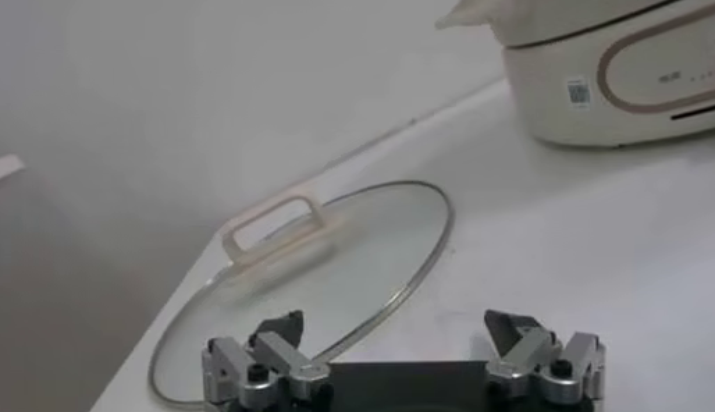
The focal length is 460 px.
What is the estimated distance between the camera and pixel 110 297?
0.805 metres

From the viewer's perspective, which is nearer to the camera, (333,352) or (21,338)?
(333,352)

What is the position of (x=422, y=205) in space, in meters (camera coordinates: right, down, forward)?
(0.057, 0.000, 0.402)

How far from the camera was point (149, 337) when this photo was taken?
459 millimetres

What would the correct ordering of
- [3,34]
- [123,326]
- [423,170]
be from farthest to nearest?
[123,326], [3,34], [423,170]

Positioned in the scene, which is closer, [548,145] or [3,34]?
[548,145]

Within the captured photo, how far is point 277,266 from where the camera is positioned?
44.2cm

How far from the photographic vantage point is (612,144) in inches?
12.01

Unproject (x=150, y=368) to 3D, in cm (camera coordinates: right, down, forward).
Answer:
(-17.2, 13.5, 38.3)

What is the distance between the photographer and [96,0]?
629mm

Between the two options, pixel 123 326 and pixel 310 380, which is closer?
pixel 310 380

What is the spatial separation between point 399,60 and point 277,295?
418 mm

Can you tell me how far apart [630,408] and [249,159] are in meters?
0.635

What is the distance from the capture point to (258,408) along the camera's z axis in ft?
0.477

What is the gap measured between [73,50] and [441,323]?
0.663 metres

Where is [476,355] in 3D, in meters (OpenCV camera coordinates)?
(0.065, 0.081, 0.245)

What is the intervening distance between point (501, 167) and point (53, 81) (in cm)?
64.2

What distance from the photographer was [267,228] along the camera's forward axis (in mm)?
595

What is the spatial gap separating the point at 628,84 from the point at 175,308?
0.468 meters

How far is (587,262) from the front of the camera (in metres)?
0.235

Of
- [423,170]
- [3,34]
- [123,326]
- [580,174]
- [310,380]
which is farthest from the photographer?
[123,326]

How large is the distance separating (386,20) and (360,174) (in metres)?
0.228

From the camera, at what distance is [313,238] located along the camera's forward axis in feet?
1.267
